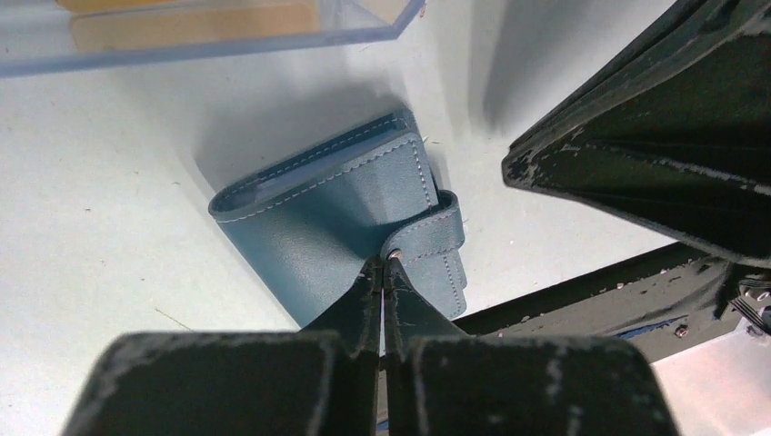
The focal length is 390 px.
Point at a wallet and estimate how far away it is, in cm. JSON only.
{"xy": [346, 204], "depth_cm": 13.5}
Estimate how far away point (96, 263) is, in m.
0.140
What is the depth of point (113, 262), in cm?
14.2
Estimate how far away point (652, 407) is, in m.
0.031
